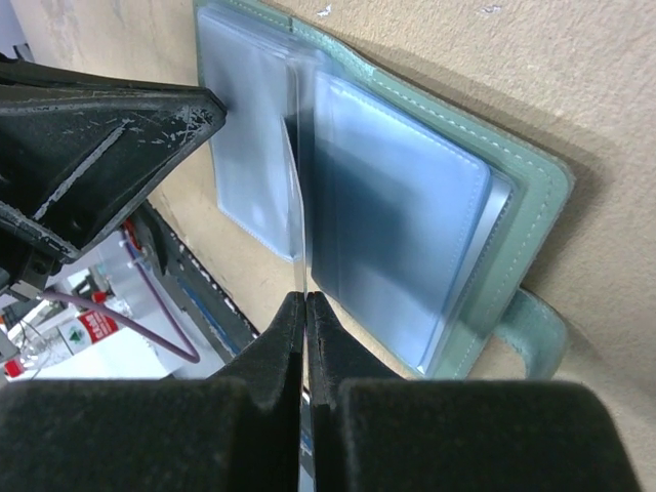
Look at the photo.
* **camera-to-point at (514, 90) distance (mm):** 101
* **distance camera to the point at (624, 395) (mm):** 114
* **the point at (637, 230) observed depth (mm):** 94
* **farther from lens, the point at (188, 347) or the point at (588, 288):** point at (188, 347)
